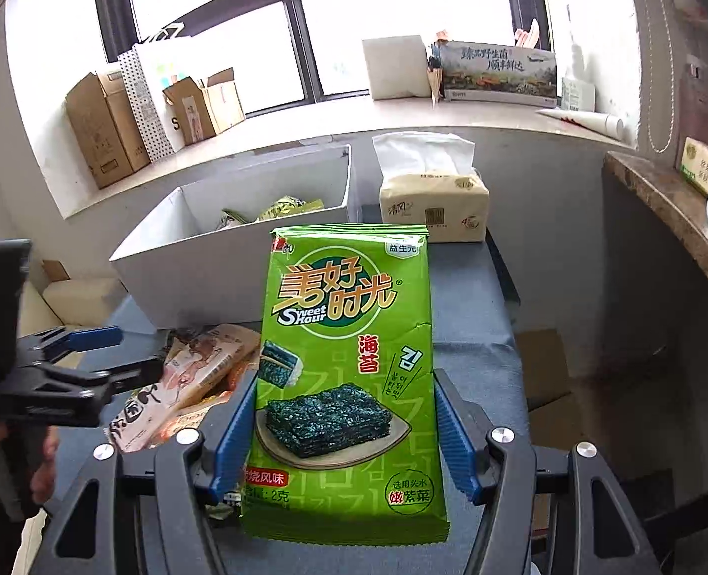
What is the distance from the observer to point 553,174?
0.408m

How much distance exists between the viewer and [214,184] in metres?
0.431

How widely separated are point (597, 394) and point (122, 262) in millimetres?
1177

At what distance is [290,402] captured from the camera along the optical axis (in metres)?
0.099

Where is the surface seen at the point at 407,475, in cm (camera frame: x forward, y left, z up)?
(8.5, -1.8, -6.1)

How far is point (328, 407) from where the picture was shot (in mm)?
98

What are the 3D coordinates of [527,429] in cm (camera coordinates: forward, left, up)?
(20.0, -14.2, -11.3)

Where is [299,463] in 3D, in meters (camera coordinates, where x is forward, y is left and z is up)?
(0.088, 0.017, -0.058)

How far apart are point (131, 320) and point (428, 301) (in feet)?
1.484

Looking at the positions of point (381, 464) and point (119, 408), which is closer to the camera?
point (381, 464)

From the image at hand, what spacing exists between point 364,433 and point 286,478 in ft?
0.100

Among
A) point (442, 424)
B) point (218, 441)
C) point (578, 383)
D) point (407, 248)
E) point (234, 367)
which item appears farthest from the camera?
point (578, 383)

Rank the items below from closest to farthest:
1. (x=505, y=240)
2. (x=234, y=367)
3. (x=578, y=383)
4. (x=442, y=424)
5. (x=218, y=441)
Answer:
(x=218, y=441), (x=442, y=424), (x=234, y=367), (x=505, y=240), (x=578, y=383)

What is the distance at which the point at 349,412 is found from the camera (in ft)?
0.319

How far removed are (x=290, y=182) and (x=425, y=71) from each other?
1.702 feet

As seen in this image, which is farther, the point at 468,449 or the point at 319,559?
the point at 319,559

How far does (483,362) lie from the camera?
0.821ft

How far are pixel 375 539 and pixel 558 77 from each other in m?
0.924

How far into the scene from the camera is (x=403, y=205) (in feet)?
1.182

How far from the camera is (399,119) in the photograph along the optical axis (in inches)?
18.37

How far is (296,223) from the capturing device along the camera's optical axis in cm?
25.4

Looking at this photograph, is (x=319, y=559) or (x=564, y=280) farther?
(x=564, y=280)

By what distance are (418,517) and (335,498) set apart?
0.028m
